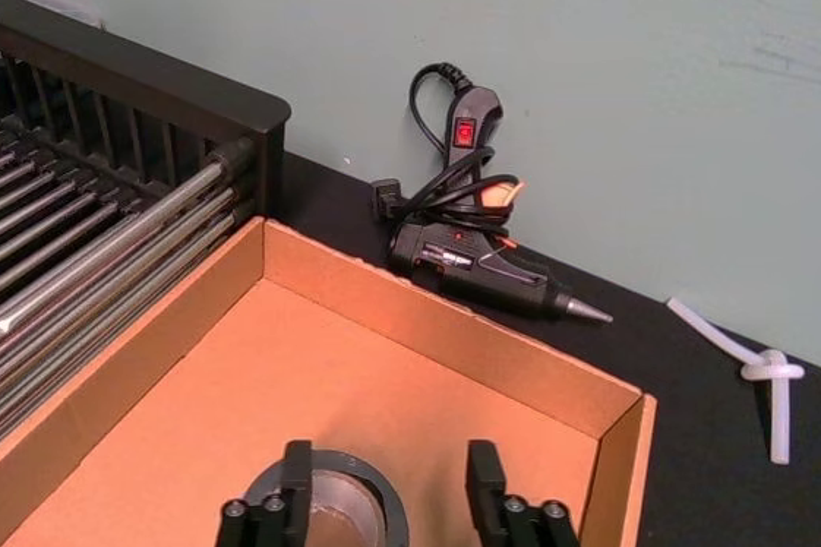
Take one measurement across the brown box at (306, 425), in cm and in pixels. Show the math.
True size ~ 23.4 cm
Edges: (22, 425), (651, 425)
Size in pixels = 651 - 22 = 629 px
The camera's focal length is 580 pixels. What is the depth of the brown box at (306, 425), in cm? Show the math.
Distance from the camera = focal length * true size / size in pixels = 580 * 23.4 / 629 = 21.6 cm
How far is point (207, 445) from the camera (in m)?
0.241
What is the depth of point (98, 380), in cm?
21.8
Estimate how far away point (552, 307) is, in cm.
30.7
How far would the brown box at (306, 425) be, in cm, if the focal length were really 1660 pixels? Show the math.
Distance from the camera = focal length * true size / size in pixels = 1660 * 23.4 / 629 = 61.8 cm
